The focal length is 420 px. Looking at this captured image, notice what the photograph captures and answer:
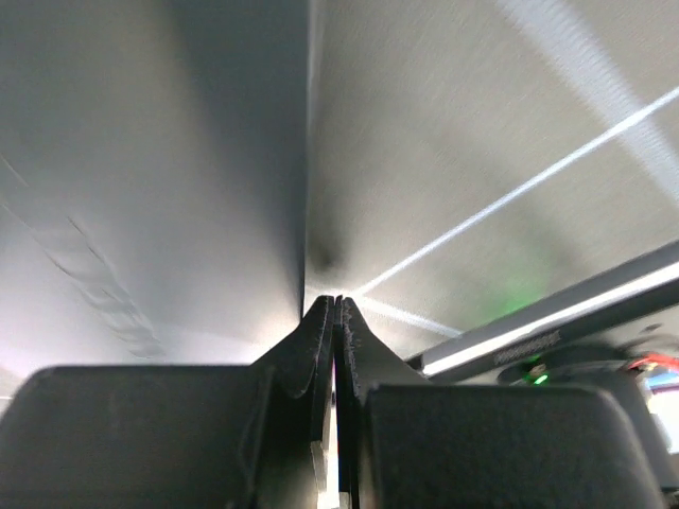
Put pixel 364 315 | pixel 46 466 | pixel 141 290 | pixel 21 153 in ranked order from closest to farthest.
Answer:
1. pixel 46 466
2. pixel 21 153
3. pixel 141 290
4. pixel 364 315

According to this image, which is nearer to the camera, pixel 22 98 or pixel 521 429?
pixel 521 429

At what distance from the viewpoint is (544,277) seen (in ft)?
0.537

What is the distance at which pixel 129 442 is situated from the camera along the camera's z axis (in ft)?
0.099

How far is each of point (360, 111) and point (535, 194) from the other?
0.202ft

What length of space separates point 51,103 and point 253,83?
43 millimetres

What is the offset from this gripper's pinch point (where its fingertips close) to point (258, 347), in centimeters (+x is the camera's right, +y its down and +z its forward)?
(-3.8, 2.8, 5.3)

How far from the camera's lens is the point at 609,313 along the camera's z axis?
18.0cm

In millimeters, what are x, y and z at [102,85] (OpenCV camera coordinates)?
(-49, -35, 85)

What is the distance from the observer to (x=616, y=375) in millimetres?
186

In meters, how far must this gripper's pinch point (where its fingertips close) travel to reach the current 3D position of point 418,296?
0.040

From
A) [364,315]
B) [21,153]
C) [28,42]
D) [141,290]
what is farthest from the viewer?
[364,315]

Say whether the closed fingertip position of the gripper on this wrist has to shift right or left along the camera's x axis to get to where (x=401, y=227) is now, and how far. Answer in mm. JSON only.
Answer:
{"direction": "right", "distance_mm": 22}

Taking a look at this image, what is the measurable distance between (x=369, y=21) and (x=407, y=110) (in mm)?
23

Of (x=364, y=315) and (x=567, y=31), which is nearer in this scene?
(x=567, y=31)

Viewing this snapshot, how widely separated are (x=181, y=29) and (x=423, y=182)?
0.226ft

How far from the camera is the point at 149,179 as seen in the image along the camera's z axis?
10.9 centimetres

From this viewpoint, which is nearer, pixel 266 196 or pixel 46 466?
pixel 46 466

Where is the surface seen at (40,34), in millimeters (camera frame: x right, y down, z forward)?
(-56, -41, 77)

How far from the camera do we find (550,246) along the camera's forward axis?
14.5 centimetres

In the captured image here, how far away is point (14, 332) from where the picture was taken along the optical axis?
18.0 cm

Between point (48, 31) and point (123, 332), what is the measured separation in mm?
140

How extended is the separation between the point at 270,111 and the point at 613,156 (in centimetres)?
9.1

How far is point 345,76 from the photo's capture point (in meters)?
0.087

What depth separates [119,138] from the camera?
0.097 metres

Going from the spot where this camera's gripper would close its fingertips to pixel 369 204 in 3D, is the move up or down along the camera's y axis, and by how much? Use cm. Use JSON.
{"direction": "up", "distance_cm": 3.2}

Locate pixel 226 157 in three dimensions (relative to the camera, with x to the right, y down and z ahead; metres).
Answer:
(-0.029, -0.024, 0.104)
